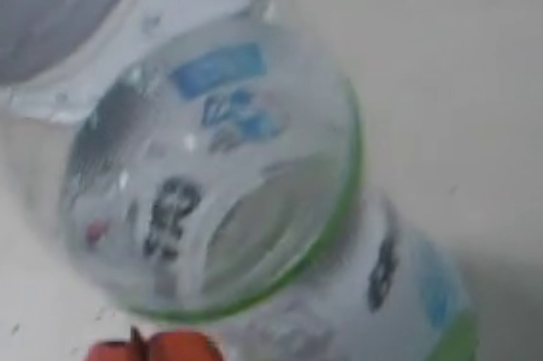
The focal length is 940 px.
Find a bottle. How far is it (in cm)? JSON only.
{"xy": [177, 135], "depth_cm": 15.9}
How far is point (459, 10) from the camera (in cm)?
36.1
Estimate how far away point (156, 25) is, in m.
0.152
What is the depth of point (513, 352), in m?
0.296
